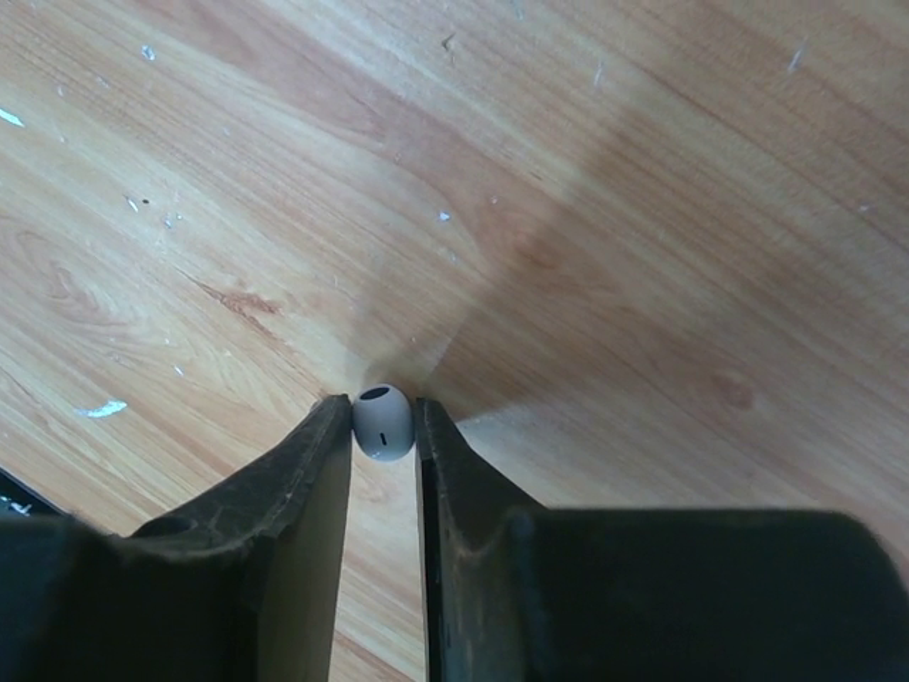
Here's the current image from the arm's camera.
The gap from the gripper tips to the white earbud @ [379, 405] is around 5 mm.
